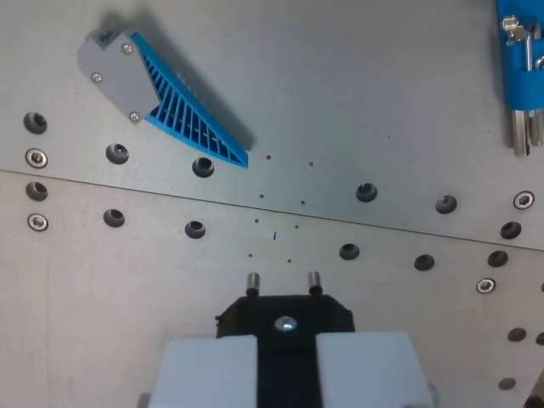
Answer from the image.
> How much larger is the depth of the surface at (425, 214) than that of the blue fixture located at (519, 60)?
8.3 cm.
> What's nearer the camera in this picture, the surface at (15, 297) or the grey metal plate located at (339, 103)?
The grey metal plate located at (339, 103).
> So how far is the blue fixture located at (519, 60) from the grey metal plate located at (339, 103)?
13.2 cm.
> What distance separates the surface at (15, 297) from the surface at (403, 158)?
37.9 cm.
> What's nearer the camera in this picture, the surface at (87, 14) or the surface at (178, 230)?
The surface at (87, 14).
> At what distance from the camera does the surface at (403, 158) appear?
43.1 cm.
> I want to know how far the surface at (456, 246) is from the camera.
47.3 cm.
